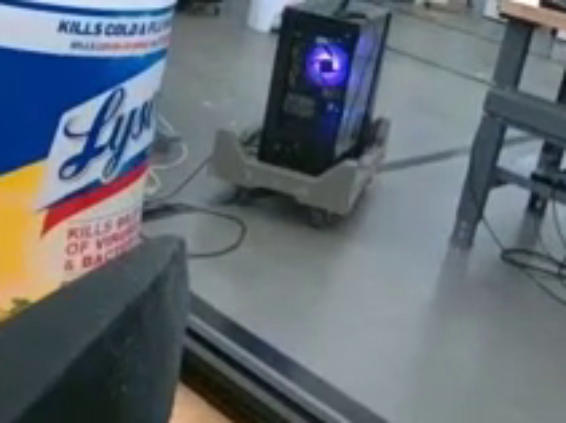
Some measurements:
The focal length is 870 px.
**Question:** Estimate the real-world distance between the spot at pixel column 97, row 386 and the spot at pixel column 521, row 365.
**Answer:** 2.08 m

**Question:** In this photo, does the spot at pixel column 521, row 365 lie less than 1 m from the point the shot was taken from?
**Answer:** No

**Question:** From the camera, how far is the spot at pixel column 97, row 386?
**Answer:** 0.08 m

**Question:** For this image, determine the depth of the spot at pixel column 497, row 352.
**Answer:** 2.08 m

